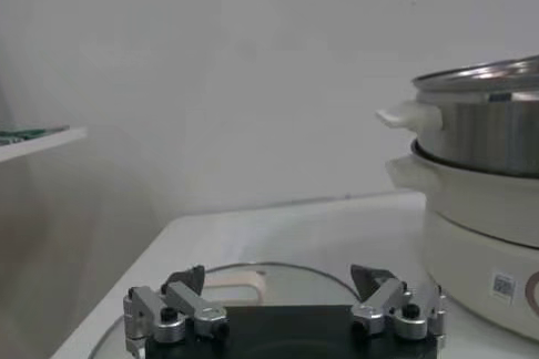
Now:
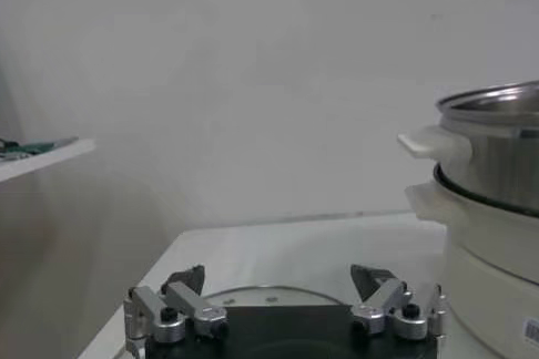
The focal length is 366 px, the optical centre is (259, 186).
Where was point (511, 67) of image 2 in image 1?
[489, 51]
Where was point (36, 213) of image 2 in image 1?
[28, 204]
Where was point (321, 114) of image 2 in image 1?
[307, 100]
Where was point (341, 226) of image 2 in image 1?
[328, 208]
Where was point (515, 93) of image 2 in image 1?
[487, 72]
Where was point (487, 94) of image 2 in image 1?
[461, 73]
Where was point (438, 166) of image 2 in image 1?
[415, 141]
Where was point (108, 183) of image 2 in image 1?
[100, 172]
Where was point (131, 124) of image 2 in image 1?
[122, 113]
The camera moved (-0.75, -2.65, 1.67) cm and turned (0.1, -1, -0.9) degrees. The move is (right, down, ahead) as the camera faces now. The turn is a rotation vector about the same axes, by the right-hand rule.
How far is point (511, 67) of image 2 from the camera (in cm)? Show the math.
In image 1: (489, 51)
Lens distortion: small
With the camera's turn undone = (489, 51) rotated by (-0.1, 1, 0.9) degrees = (500, 54)
Shift in y = 54 − 67 = -13 px
Pixels from centre = 54 − 186 = -132 px
Depth = (focal length × move down − pixels from centre × move ahead) ÷ shift = (366 × (-2.65) − (-132) × 1.67) ÷ (-13) = (-969.9 − (-220.44)) ÷ (-13) = -749.46 ÷ (-13) = 57.7 cm
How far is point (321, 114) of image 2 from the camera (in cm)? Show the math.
In image 1: (307, 100)
Lens distortion: small
With the camera's turn undone = (307, 100) rotated by (-0.1, 1, 0.9) degrees = (315, 101)
Shift in y = 101 − 114 = -13 px
Pixels from centre = 101 − 186 = -85 px
Depth = (focal length × move down − pixels from centre × move ahead) ÷ shift = (366 × (-2.65) − (-85) × 1.67) ÷ (-13) = (-969.9 − (-141.95)) ÷ (-13) = -827.95 ÷ (-13) = 63.7 cm
